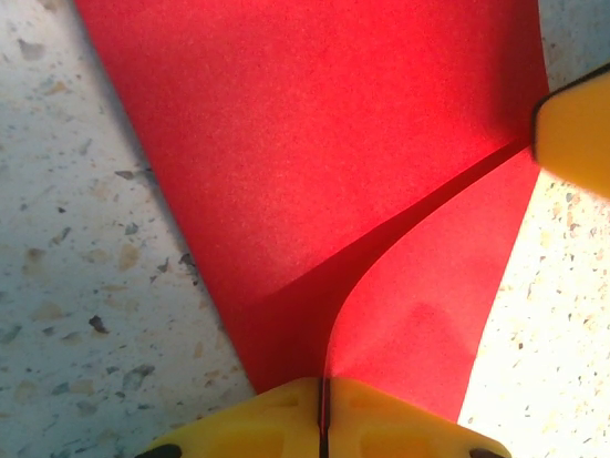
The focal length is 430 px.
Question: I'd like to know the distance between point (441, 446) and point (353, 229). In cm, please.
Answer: Approx. 4.4 cm.

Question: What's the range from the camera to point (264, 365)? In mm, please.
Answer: Approx. 85 mm.

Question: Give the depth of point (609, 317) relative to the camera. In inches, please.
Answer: Approx. 5.4 in.

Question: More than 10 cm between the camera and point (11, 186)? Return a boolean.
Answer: False

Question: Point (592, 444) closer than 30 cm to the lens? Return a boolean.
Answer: True

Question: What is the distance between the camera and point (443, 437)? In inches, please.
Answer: Approx. 2.5 in.

